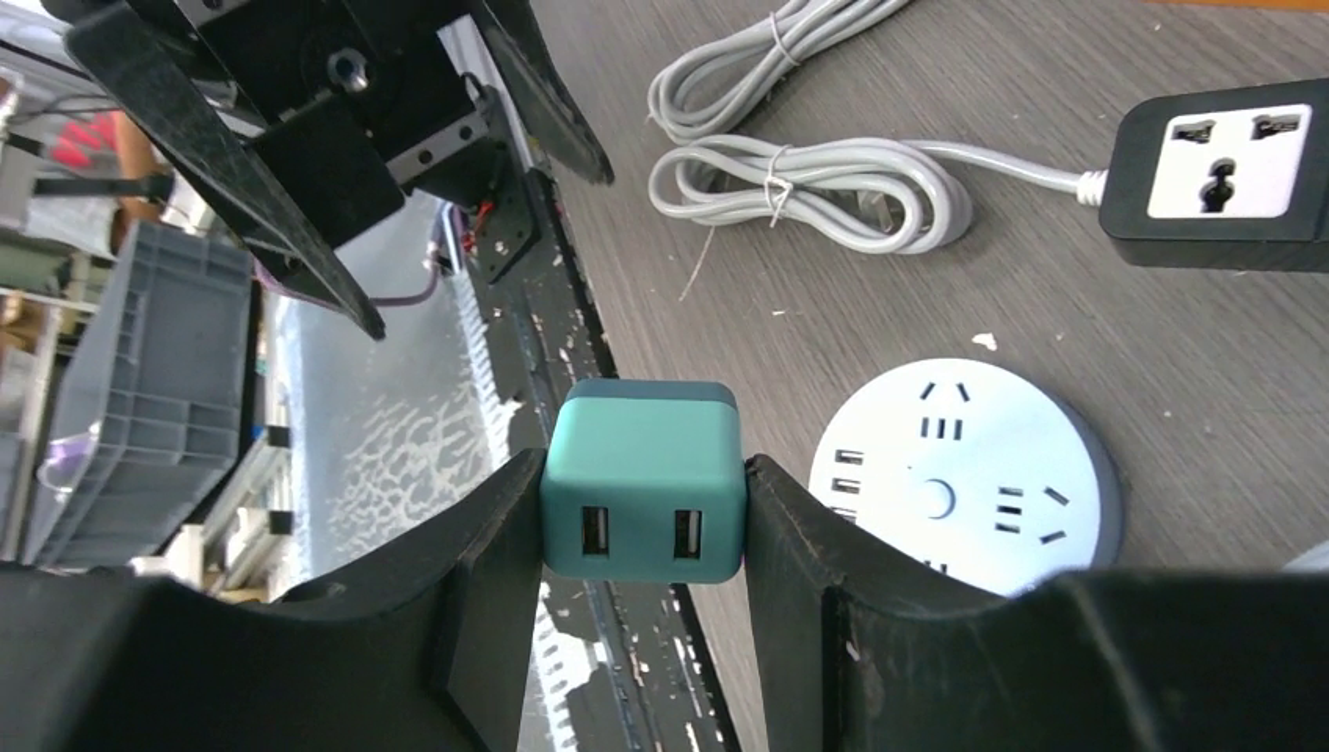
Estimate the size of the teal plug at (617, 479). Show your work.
True size ≈ 3.8 cm
Opposite edges: (543, 477), (745, 484)
Apparent size = √((745 − 543)² + (484 − 477)²) = 202 px
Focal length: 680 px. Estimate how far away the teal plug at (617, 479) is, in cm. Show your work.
Depth = focal length × true size / apparent size = 680 × 3.8 / 202 = 12.8 cm
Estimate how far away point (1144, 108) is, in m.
0.222
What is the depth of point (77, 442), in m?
1.217
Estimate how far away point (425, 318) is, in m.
0.632
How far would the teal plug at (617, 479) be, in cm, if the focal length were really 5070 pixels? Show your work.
Depth = focal length × true size / apparent size = 5070 × 3.8 / 202 = 95.4 cm
